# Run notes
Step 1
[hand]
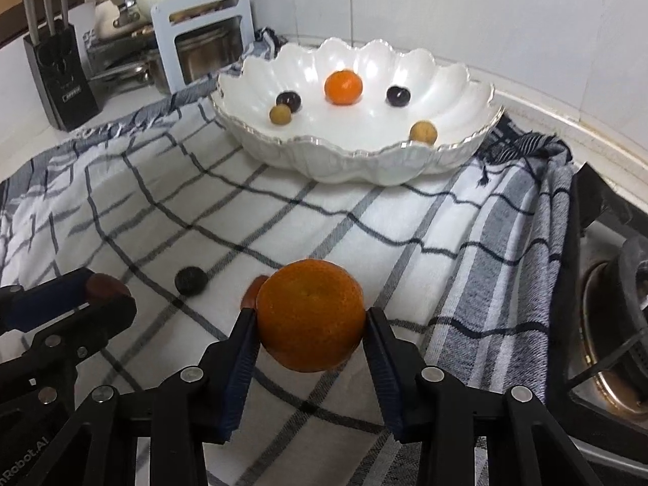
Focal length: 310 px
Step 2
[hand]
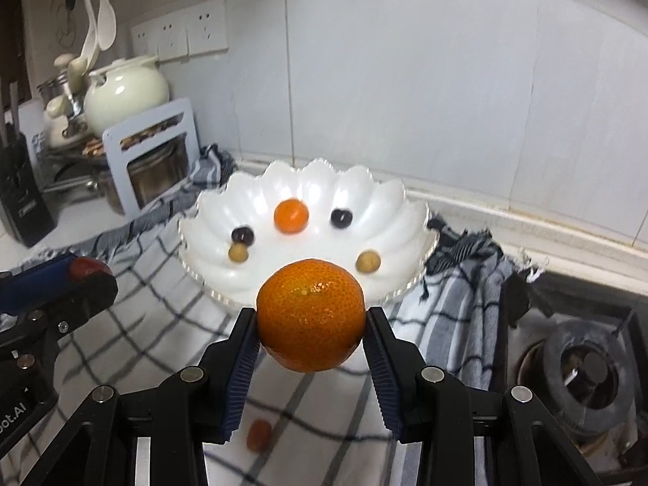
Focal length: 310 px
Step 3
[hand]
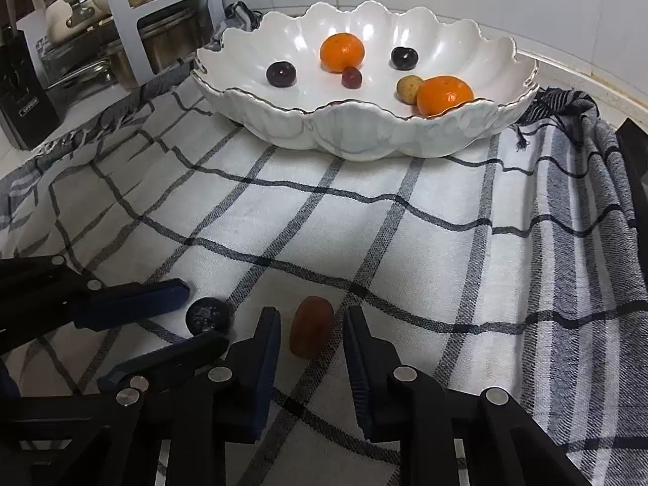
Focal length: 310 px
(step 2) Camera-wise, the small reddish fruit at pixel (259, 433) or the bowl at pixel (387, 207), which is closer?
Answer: The small reddish fruit, it seems.
